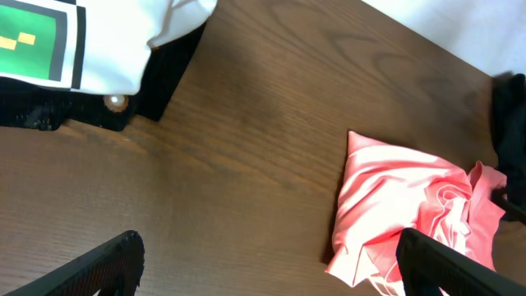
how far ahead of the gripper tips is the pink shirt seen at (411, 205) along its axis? 23.2 cm
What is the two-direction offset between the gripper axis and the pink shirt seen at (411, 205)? right 20.7 cm and down 16.5 cm
